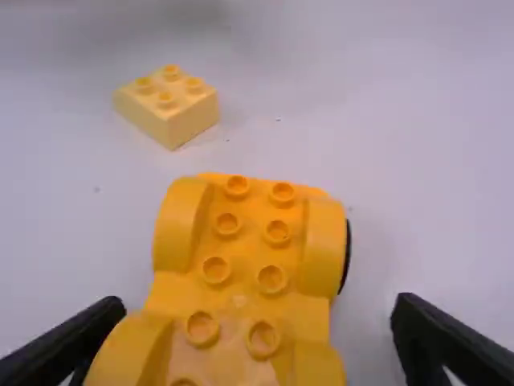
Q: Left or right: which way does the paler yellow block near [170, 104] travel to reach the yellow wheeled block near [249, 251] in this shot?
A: right
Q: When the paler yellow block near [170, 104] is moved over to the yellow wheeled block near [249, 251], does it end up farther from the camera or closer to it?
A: closer
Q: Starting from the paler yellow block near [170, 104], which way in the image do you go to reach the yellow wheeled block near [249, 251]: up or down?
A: down
